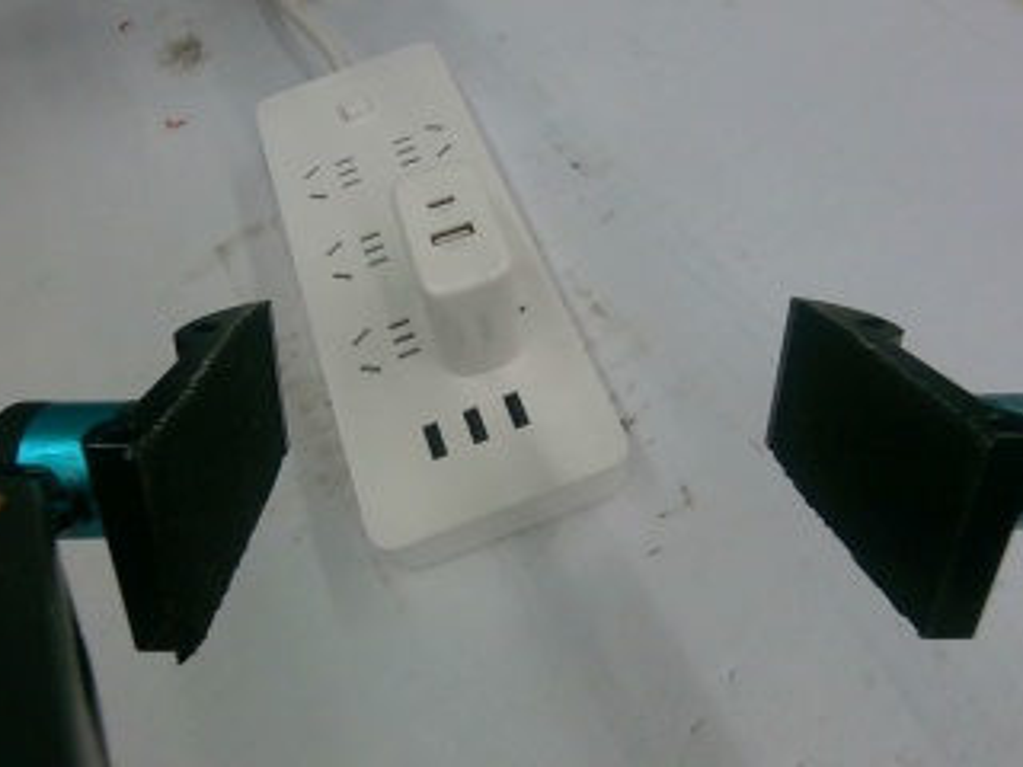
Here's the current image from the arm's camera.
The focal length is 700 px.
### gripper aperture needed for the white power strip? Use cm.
8.5 cm

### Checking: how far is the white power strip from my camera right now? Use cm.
22.1 cm

